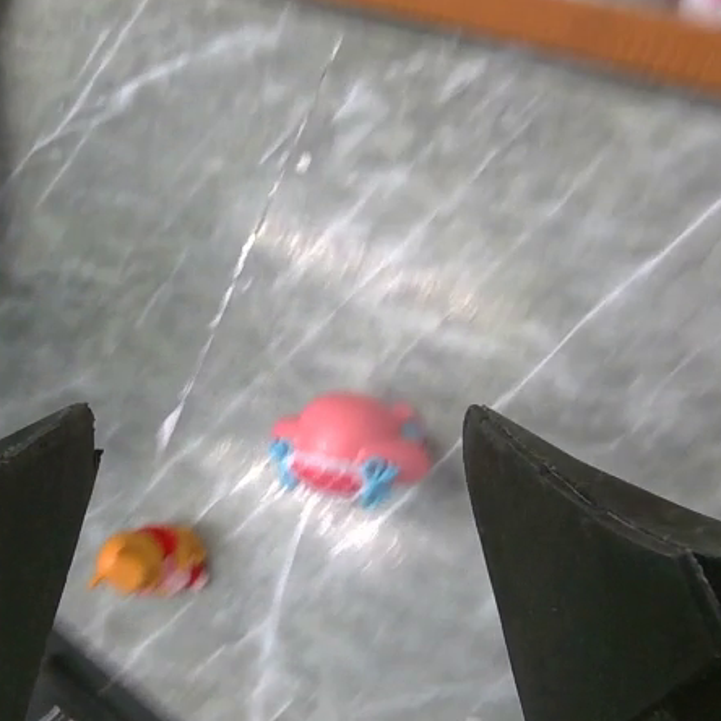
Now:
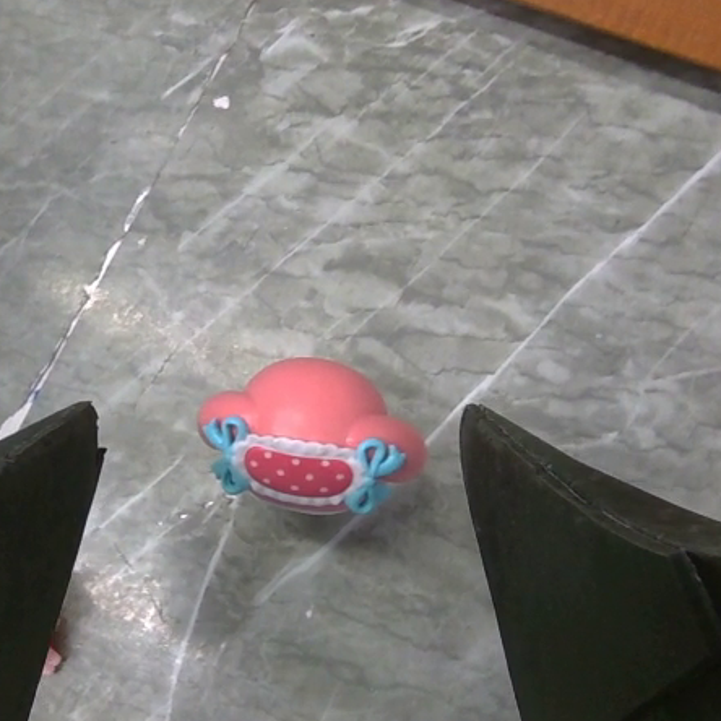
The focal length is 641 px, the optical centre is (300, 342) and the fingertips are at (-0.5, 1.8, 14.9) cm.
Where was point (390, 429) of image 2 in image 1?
[390, 448]
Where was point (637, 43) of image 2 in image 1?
[659, 72]
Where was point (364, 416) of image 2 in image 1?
[371, 440]
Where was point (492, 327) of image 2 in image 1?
[517, 346]
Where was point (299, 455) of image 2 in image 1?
[325, 468]
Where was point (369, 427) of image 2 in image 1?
[373, 449]
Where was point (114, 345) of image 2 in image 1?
[232, 364]
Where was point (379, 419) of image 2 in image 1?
[382, 442]
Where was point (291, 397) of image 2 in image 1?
[323, 424]
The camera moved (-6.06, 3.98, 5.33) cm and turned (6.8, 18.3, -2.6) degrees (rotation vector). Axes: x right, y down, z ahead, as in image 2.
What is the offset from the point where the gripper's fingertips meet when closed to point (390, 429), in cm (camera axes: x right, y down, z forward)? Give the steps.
In image 1: (390, 448)
Lens distortion: small
Corrected for the turn = (390, 448) rotated by (-6.8, -18.3, 2.6) degrees = (176, 529)
Shift in x = 176 − 390 = -214 px
Pixels from centre = 176 − 300 = -124 px
Depth = (focal length × move right − pixels from centre × move ahead) / shift = (641 × (-6.06) − (-124) × 5.33) / (-214) = (-3884.46 − (-660.92)) / (-214) = -3223.54 / (-214) = 15.1 cm
Right of the camera = (x − centre x) × depth / focal length = (390 − 300) × 15.1 / 641 = 2.1 cm
Down from the camera = (y − centre y) × depth / focal length = (429 − 342) × 15.1 / 641 = 2.0 cm
Offset = (right, down, depth) − fingertips = (2.1, 2.0, 15.1) − (-0.5, 1.8, 14.9) = (2.6, 0.2, 0.2) cm
Between the fingers? maybe
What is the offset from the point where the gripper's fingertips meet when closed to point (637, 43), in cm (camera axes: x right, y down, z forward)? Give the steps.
In image 1: (659, 72)
Lens distortion: small
Corrected for the turn = (659, 72) rotated by (-6.8, -18.3, 2.6) degrees = (424, 192)
Shift in x = 424 − 637 = -213 px
Pixels from centre = 424 − 300 = 124 px
Depth = (focal length × move right − pixels from centre × move ahead) / shift = (641 × (-6.06) − 124 × 5.33) / (-213) = (-3884.46 − 660.92) / (-213) = -4545.38 / (-213) = 21.3 cm
Right of the camera ≈ 11.4 cm
Down from the camera ≈ -10.1 cm
Offset = (right, down, depth) − fingertips = (11.4, -10.1, 21.3) − (-0.5, 1.8, 14.9) = (11.9, -11.9, 6.4) cm
Between the fingers? no
